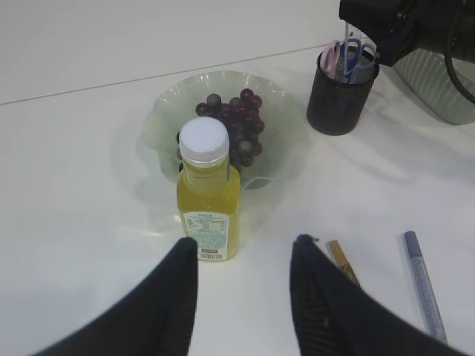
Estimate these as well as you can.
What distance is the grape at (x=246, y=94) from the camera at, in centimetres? I'd estimate 47.2 centimetres.
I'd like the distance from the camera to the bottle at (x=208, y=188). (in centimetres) Depth: 32.3 centimetres.
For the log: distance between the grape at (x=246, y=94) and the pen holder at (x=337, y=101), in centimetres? They're about 13.1 centimetres apart.
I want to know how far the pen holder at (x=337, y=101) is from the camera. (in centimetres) 50.7 centimetres or so.
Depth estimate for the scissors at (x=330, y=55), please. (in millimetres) 517 millimetres, roughly.
